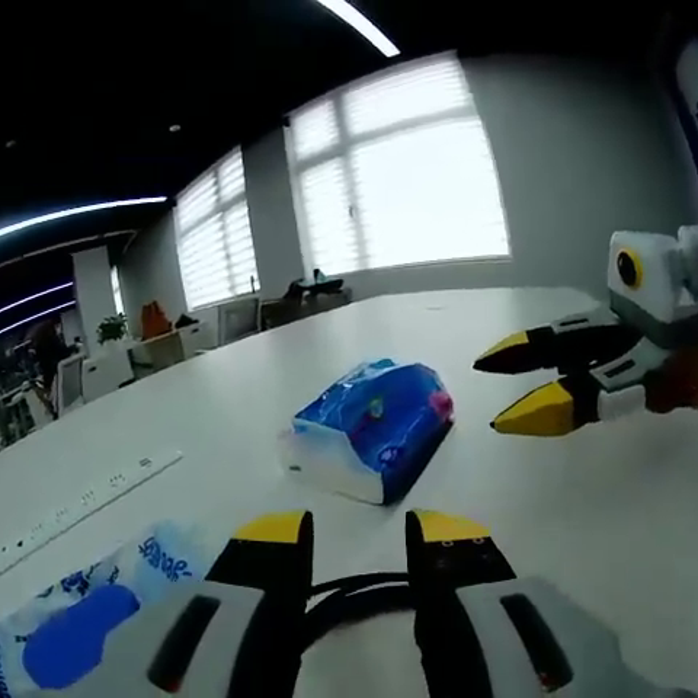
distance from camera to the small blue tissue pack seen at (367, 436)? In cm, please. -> 20.7 cm
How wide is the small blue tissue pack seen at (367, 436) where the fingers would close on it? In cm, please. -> 9.7 cm
